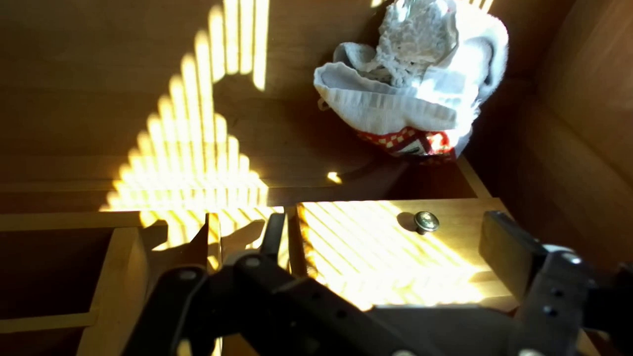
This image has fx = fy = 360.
Quick one: depth of the drawer at (385,247)?
A. 302 mm
B. 155 mm
A. 302 mm
What is the depth value of the round metal knob at (427,221)?
A. 312 mm
B. 606 mm
A. 312 mm
Point (436,172) or point (544,249): which one is farther away from the camera?
A. point (436,172)
B. point (544,249)
A. point (436,172)
I want the one farther from the camera, point (594,175) or point (452,311).
A. point (594,175)
B. point (452,311)
A. point (594,175)
For point (332,220) and point (329,122), which is farther from the camera?
A. point (329,122)
B. point (332,220)
A. point (329,122)
How far is point (525,328) from where the picture was taken?
A. 77 mm
B. 218 mm
C. 130 mm
A. 77 mm
